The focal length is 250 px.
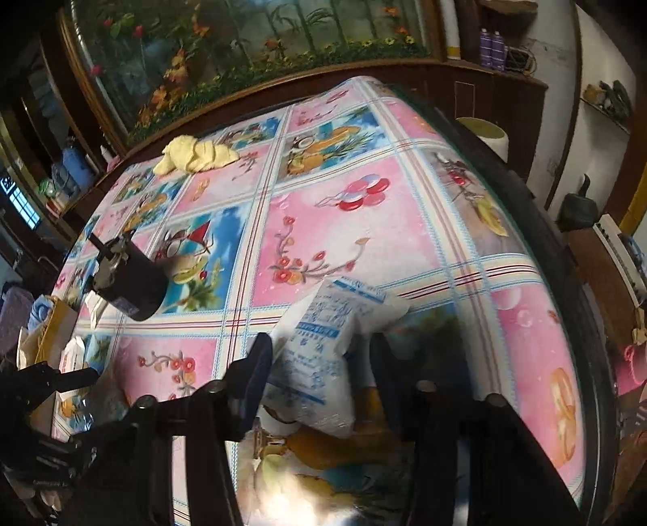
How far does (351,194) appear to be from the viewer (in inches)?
7.81

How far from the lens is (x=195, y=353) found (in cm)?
15.6

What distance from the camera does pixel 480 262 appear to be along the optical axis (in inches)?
4.82

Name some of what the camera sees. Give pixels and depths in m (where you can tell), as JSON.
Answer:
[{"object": "white-topped cylinder", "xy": [485, 134]}, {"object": "white-and-blue pouch", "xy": [324, 348], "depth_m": 0.105}]

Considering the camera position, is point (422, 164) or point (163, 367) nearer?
point (163, 367)

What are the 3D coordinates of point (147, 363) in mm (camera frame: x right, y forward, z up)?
(-142, 160, -73)

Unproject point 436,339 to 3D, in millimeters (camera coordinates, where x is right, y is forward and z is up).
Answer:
(59, 114, -33)

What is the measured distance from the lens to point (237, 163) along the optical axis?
1.048ft

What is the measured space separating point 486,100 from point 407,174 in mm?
1203

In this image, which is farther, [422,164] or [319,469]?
[422,164]

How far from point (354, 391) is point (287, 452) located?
0.165ft

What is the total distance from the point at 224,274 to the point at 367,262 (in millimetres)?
115

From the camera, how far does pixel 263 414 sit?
0.12m

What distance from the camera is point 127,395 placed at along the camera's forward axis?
14.4cm

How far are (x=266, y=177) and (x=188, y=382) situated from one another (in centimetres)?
22.6

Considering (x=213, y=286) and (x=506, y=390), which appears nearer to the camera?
(x=506, y=390)

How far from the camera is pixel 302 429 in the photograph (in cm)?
11.4

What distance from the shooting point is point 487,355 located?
0.10m
